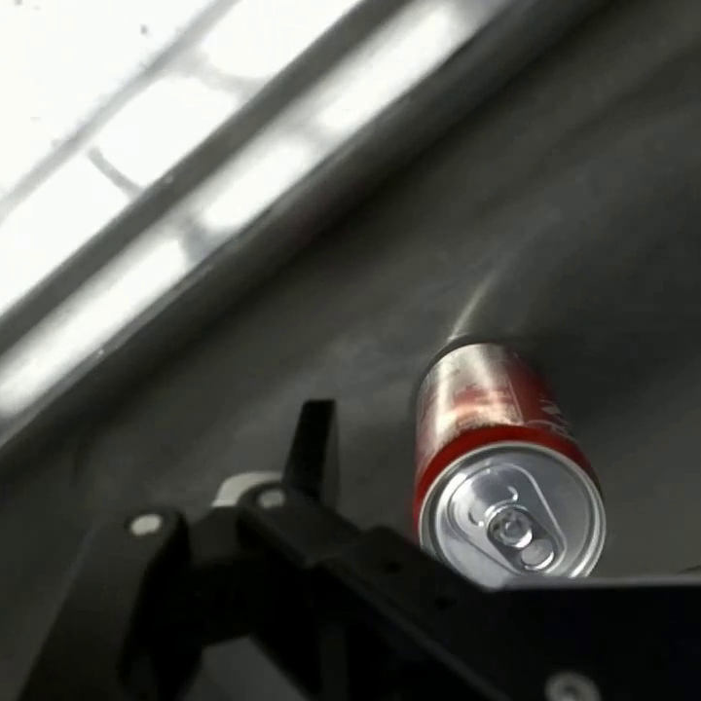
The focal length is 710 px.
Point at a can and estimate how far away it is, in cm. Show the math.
Location: (507, 493)
Opposite edges: (415, 473), (583, 453)
Apparent size = √((583 - 415)² + (473 - 453)²) = 169 px
True size ≈ 5.1 cm
Depth = focal length × true size / apparent size = 710 × 5.1 / 169 = 21.4 cm
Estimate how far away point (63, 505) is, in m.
0.279
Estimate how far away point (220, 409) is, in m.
0.313
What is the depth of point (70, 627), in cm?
8.8
